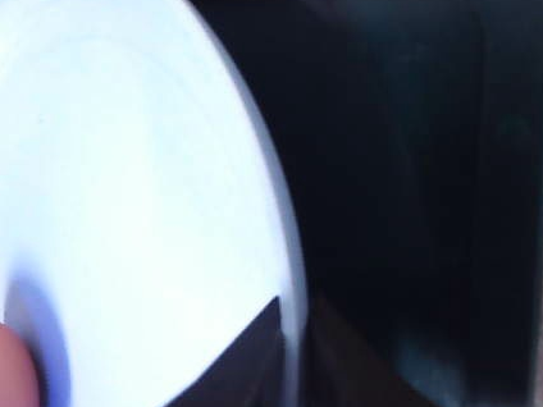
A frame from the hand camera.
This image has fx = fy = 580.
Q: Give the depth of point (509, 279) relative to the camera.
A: 4.1 in.
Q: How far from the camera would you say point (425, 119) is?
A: That's 4.5 in.
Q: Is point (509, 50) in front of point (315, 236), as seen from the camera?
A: yes
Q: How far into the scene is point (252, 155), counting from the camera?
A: About 4.1 in from the camera.
